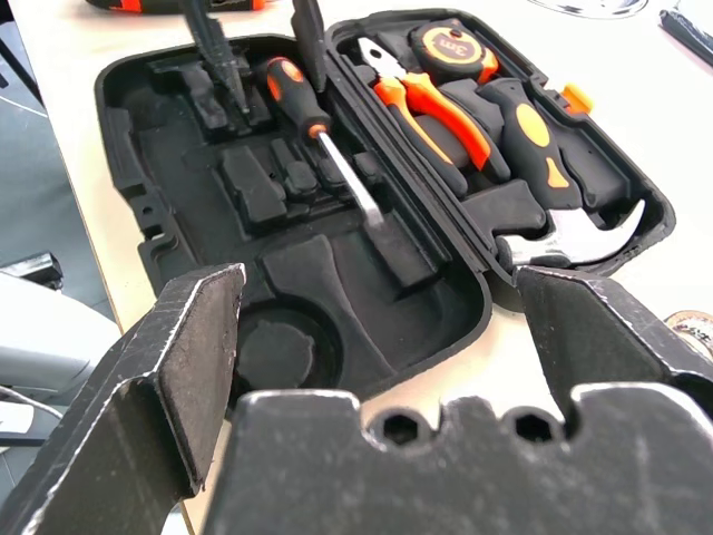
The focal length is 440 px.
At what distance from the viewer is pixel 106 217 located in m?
0.240

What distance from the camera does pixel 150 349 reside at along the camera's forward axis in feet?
0.200

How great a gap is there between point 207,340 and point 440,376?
0.517ft

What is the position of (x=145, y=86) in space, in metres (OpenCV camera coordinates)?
(-0.132, -0.113, 0.279)

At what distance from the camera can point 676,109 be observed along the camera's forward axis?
364 millimetres

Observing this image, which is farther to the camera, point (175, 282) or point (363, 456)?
point (175, 282)

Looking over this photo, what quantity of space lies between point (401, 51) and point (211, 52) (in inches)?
5.68

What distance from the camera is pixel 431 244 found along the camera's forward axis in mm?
236

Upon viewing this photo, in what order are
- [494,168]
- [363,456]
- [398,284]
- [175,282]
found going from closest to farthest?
1. [363,456]
2. [175,282]
3. [398,284]
4. [494,168]

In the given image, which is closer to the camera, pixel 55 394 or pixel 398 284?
pixel 398 284

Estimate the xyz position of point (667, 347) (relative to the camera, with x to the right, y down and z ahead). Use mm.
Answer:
(44, 12, 61)

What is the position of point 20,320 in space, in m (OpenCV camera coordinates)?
(-0.292, 0.050, 0.385)

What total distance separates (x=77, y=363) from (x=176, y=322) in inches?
17.29

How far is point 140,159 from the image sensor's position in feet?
0.791

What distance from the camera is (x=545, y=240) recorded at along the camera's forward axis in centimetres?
24.6

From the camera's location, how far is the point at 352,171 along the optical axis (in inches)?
10.06

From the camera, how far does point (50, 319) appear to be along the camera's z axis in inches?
16.15

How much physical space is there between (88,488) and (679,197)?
36.3 cm

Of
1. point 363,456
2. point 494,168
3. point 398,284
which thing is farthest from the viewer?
point 494,168

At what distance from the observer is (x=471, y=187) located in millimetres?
272

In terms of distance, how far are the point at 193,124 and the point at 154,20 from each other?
0.441 feet

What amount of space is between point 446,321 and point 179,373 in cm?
17.3

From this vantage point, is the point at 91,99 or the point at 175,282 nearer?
the point at 175,282
